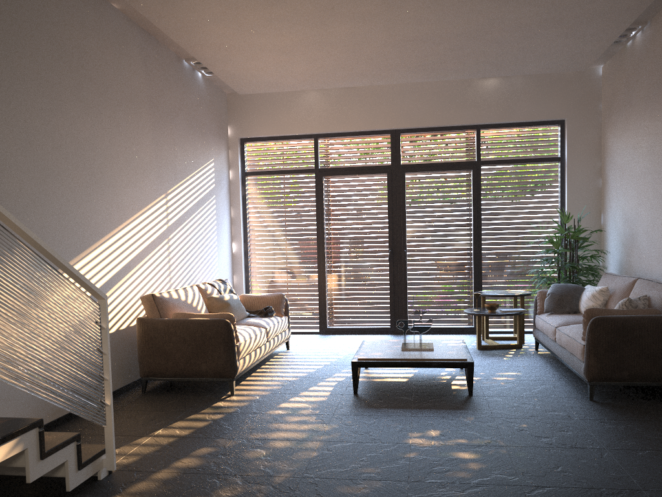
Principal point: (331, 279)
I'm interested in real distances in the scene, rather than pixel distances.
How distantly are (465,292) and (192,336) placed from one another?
442cm

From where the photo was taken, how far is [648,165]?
606 cm

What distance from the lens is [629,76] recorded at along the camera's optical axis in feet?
21.5

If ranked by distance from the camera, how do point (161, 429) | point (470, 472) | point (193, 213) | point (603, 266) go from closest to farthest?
1. point (470, 472)
2. point (161, 429)
3. point (193, 213)
4. point (603, 266)

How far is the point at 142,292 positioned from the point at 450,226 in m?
4.41

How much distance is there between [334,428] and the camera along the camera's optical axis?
4.09 metres

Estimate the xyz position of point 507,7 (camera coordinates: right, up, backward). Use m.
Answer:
(1.61, 2.48, -5.21)

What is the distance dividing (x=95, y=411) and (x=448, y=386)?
316 cm

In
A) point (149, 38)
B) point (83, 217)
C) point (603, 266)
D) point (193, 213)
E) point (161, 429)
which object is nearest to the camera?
point (161, 429)

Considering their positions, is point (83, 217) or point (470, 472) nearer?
point (470, 472)

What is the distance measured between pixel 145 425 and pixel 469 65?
17.8 ft

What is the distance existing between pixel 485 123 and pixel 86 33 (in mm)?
5182

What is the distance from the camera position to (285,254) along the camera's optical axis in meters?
8.52

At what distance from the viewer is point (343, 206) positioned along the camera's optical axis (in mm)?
8335

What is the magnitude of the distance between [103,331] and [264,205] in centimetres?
545

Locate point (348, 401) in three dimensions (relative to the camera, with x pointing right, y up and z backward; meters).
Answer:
(0.14, -1.02, -4.79)

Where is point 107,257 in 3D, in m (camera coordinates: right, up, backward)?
(-1.98, 0.20, -5.06)

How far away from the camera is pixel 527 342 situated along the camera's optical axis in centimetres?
730

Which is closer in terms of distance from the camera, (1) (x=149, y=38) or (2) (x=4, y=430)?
(2) (x=4, y=430)

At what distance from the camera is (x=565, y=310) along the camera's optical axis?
6196 millimetres

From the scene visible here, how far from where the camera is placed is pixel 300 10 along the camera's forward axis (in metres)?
5.15

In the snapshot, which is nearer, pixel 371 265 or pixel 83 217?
pixel 83 217

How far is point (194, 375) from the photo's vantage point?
5.11m
